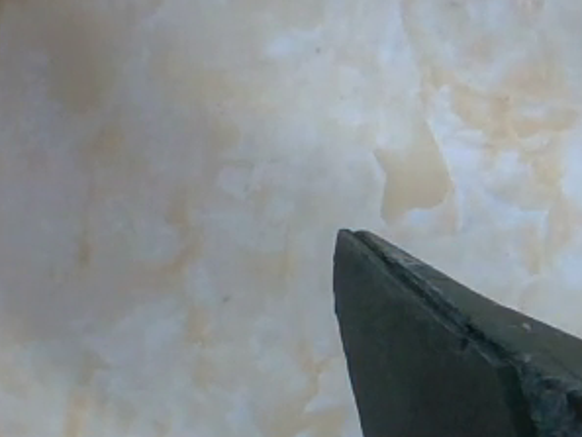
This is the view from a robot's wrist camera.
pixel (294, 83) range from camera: 37.4 cm.
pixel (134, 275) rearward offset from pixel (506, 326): 30.1 cm.
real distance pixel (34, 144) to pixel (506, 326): 36.3 cm.
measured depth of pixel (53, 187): 43.0 cm.
